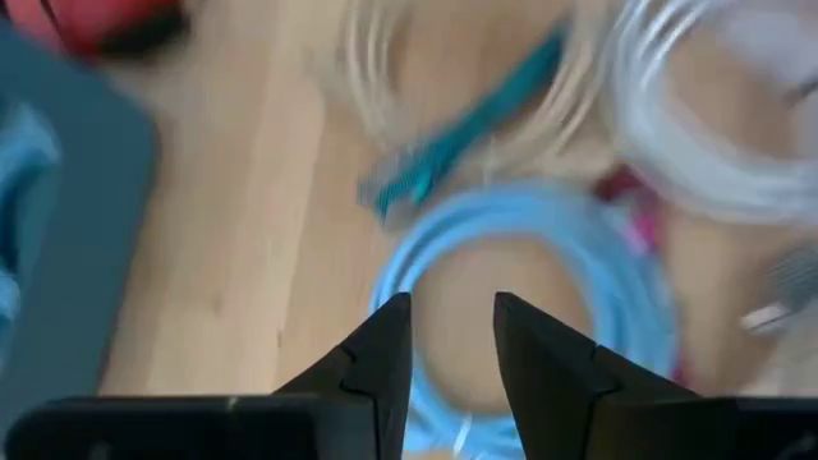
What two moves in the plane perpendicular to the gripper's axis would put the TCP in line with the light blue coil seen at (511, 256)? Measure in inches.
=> right 1.8 inches, then down 1.4 inches
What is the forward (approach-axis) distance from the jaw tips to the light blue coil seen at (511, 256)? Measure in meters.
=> 0.117 meters
